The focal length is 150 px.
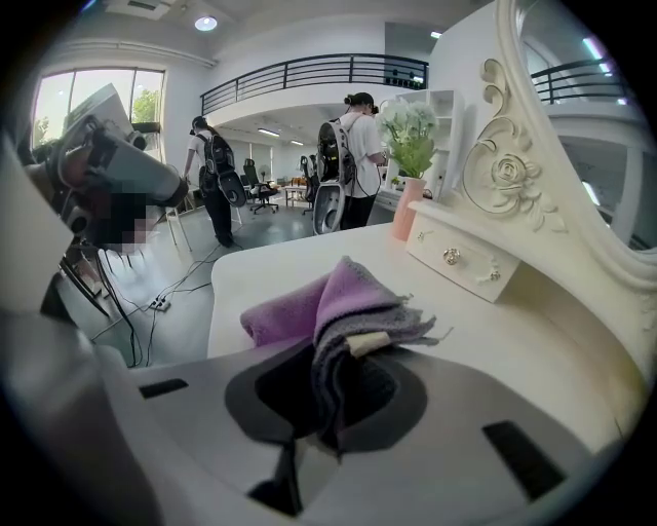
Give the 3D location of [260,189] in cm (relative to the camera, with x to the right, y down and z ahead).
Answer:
(-140.1, -148.2, 289.6)

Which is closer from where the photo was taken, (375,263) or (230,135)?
(375,263)

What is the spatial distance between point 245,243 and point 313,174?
175.6 centimetres

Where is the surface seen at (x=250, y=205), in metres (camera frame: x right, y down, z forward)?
(-1.914, -1.373, 3.511)

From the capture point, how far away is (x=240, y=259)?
220 millimetres

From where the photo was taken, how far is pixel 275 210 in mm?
3327

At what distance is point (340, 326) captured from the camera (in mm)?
84

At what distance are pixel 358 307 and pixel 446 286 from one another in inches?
7.40

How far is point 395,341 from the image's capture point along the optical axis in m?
0.070

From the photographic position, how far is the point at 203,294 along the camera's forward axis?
1135mm

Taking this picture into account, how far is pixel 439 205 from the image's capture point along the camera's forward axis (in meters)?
0.260

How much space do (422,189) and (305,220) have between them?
2.709 meters

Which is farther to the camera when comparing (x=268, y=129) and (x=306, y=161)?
(x=268, y=129)

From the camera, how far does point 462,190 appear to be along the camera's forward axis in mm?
232

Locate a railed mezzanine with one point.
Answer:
[308,70]

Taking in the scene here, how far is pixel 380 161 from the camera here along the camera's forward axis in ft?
3.795

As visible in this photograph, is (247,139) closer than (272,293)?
No

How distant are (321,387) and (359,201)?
1.300 m
